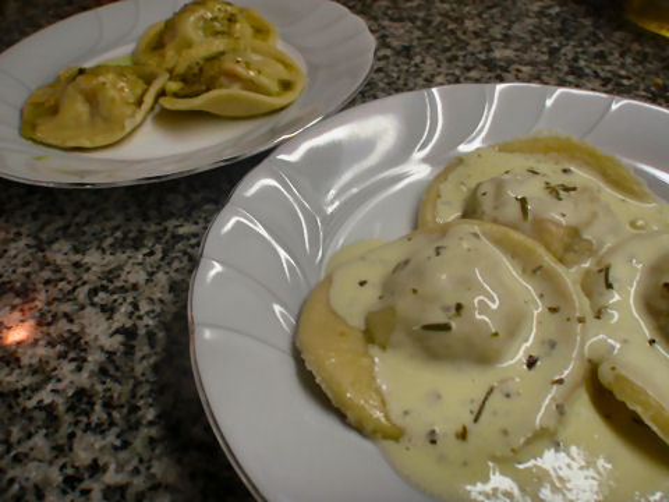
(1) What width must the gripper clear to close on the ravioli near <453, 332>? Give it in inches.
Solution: Roughly 3.2 inches.
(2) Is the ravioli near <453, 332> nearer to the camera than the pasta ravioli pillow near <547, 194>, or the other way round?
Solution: The ravioli.
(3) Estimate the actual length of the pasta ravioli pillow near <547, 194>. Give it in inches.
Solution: Roughly 3.1 inches.
